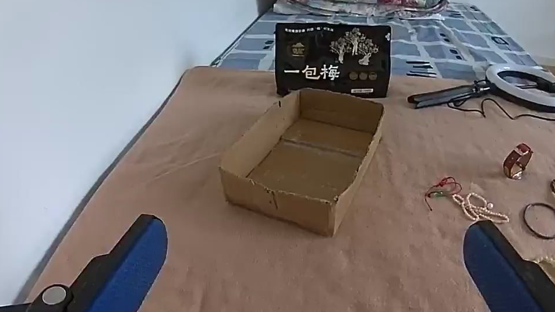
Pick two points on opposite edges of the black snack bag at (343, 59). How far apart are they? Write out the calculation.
True span ≈ 23.3 cm
Endpoints: (275, 58), (390, 61)
Apparent span = √((390 − 275)² + (61 − 58)²) = 115 px
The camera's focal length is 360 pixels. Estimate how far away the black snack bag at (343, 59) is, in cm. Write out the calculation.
Depth = focal length × true span ÷ apparent span = 360 × 23.3 ÷ 115 = 72.9 cm
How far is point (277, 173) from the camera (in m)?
0.53
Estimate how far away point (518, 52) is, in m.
1.08
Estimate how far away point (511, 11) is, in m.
1.69
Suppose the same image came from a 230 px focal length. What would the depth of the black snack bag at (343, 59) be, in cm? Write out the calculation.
Depth = focal length × true span ÷ apparent span = 230 × 23.3 ÷ 115 = 46.6 cm
